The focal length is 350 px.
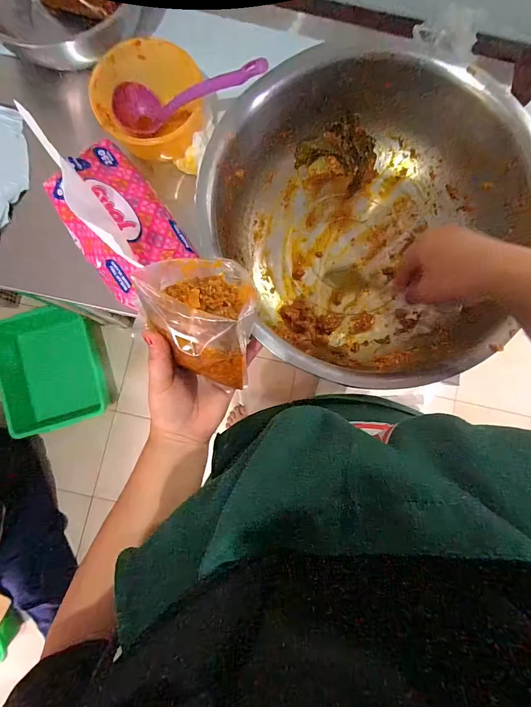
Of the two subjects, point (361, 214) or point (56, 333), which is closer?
point (361, 214)

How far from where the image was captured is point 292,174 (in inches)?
19.61

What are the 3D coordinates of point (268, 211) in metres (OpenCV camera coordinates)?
(0.004, -0.202, 0.495)

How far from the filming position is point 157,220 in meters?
0.42

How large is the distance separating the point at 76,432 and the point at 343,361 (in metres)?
1.17

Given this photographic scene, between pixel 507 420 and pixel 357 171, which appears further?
pixel 507 420

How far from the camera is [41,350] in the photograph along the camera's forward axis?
1.21m

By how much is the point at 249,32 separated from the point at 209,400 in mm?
527

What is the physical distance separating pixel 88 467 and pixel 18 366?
0.43 metres

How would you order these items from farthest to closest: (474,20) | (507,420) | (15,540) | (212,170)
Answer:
(507,420) → (15,540) → (474,20) → (212,170)

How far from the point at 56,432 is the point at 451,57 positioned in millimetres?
1420

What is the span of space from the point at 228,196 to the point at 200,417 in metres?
0.27

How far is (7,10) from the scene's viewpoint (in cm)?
48.7

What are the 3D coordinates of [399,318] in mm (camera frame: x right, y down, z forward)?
(190, -50, 493)

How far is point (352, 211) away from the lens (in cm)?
50.6

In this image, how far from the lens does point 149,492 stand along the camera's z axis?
32.2 cm

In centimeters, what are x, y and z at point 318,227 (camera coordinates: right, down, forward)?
(7.7, -18.2, 50.5)

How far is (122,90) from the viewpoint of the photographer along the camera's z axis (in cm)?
46.2

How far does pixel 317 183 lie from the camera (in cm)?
50.5

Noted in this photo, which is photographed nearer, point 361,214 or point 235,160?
point 235,160

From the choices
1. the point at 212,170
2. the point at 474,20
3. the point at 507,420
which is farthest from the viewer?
the point at 507,420

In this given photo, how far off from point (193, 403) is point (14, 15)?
0.62 metres

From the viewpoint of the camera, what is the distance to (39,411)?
3.939 ft
